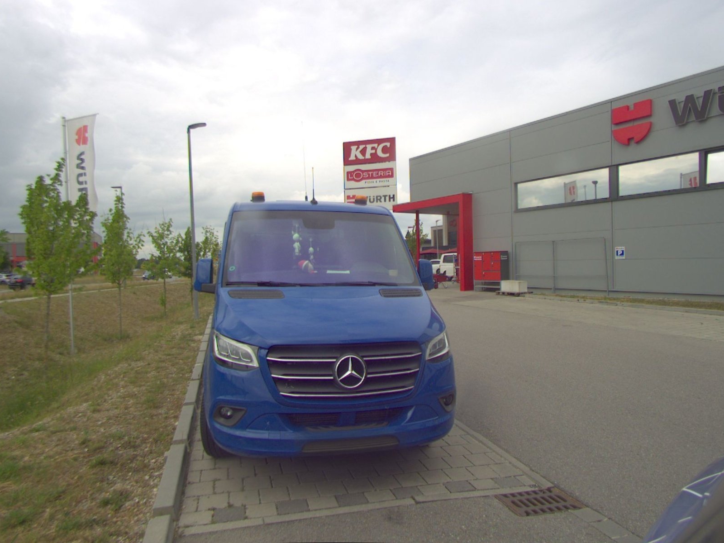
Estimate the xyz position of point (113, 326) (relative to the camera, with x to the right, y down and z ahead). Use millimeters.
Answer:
(-12070, 2576, 21156)

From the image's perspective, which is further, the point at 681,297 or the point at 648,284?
the point at 648,284

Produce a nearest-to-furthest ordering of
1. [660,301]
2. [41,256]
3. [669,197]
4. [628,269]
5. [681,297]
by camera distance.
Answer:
[41,256] → [660,301] → [681,297] → [669,197] → [628,269]

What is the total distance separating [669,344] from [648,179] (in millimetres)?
9630

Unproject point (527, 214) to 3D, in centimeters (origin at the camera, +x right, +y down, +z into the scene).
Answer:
(674, -225, 1877)

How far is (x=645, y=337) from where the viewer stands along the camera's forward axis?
831 centimetres

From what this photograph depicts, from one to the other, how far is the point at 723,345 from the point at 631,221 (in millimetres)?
9257

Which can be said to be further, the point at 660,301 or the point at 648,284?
the point at 648,284

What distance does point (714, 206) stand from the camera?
546 inches

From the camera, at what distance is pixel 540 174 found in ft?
59.7

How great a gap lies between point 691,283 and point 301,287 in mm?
15130

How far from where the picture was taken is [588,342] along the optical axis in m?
8.06

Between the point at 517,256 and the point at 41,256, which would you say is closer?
the point at 41,256

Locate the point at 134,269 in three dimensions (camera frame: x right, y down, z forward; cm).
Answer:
(-982, -11, 1879)

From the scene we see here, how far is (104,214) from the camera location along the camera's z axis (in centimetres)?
1822

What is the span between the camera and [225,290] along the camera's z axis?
3.62 m

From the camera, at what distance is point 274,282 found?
3.66 m

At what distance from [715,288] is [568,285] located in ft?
14.5

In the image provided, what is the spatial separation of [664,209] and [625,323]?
703 cm

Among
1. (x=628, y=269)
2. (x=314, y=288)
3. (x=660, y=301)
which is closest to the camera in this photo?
(x=314, y=288)

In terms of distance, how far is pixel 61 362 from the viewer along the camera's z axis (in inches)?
555

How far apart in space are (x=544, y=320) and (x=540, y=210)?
874 centimetres

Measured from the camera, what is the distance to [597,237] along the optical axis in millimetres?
16611
